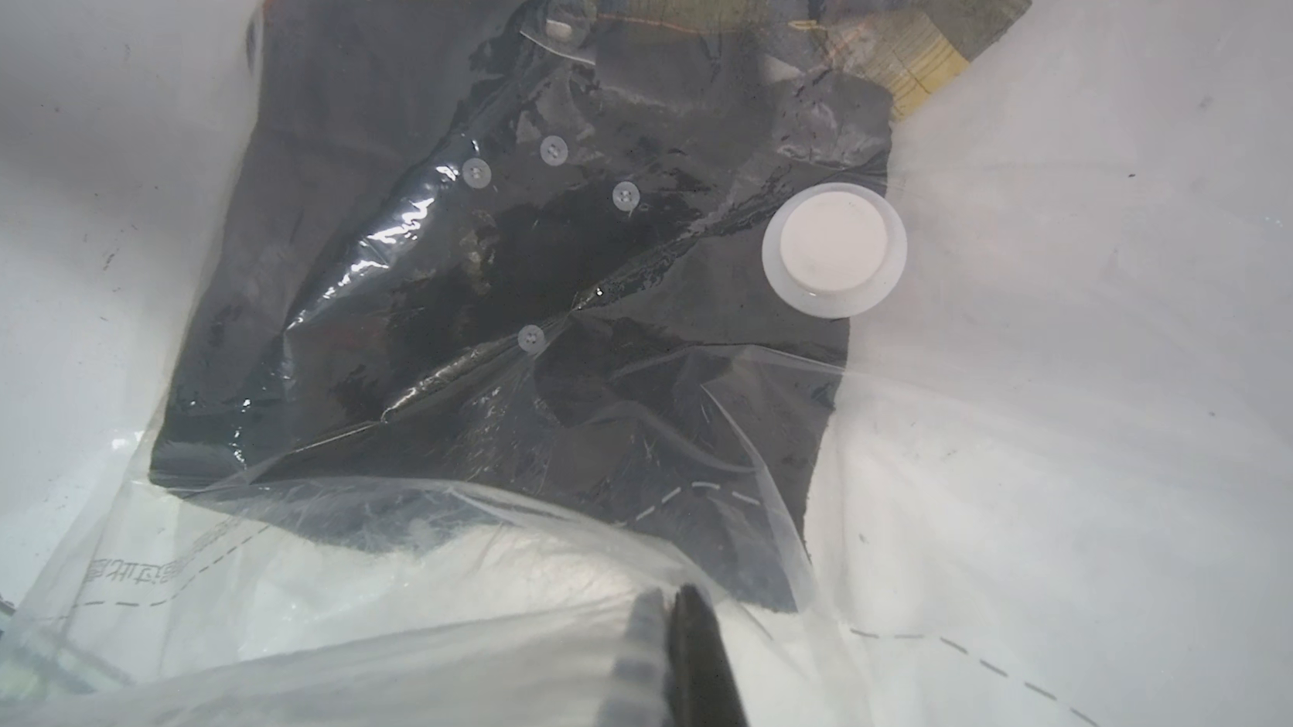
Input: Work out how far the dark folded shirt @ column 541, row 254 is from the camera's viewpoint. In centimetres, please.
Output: 21.1 centimetres
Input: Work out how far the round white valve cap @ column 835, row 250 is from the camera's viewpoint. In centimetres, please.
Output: 20.1 centimetres
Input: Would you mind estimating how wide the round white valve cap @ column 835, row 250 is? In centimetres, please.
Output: 5.8 centimetres
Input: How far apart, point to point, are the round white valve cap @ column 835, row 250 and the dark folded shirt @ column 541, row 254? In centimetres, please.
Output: 11.5 centimetres
